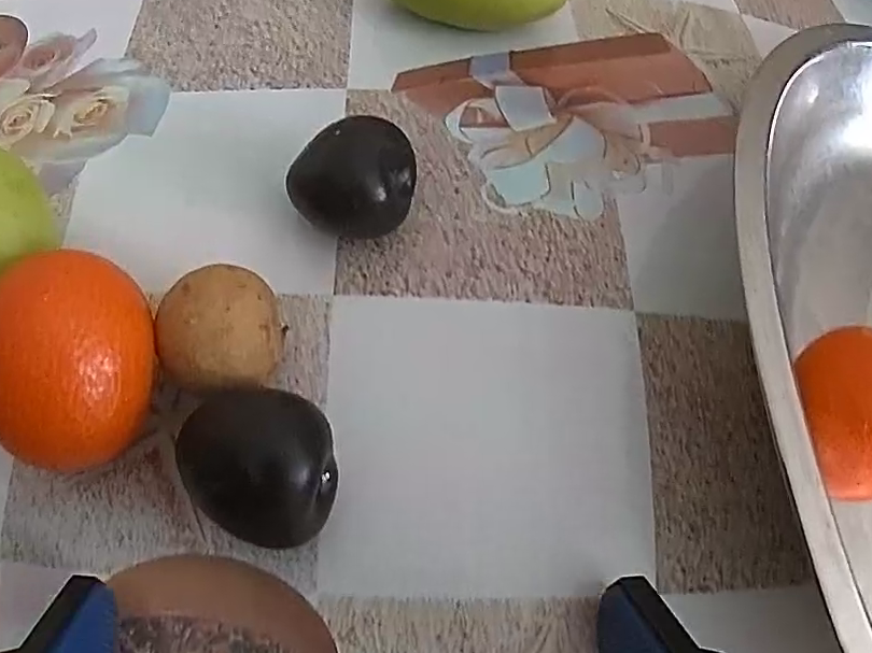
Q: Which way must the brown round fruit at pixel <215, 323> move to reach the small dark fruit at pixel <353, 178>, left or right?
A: right
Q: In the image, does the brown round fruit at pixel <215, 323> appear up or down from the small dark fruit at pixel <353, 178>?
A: down
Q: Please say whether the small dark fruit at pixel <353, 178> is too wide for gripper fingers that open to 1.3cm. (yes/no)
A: yes
